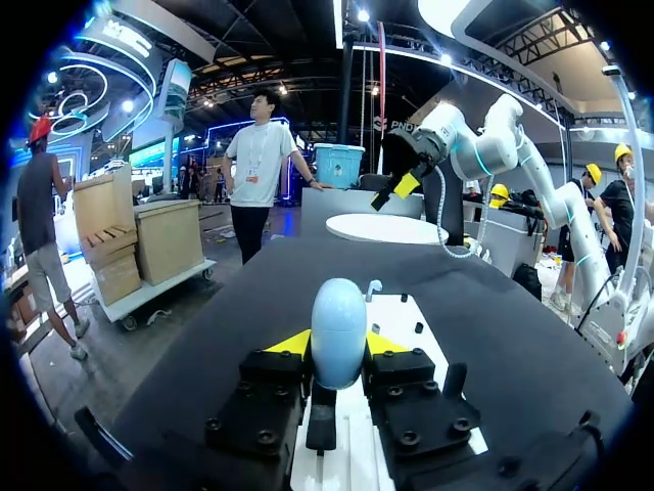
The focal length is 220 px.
Input: Find the distance between the surface at (359,432) and the camera. In m, please.
Output: about 0.12 m
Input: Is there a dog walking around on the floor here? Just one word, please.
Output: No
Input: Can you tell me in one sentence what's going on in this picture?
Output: A gripper with yellow-tipped fingers holds a pale, rounded object above a dark table, with a white robot arm, several people and cardboard boxes in a large indoor hall behind it.
Input: farther from camera: the case at (339,329) than the surface at (457,86)? (yes/no)
Output: no
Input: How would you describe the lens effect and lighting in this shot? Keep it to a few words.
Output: Fisheye distortion, dark edges, bright artificial lights
Input: Less than 3 m between the lens and the surface at (208,171)? (yes/no)
Output: no
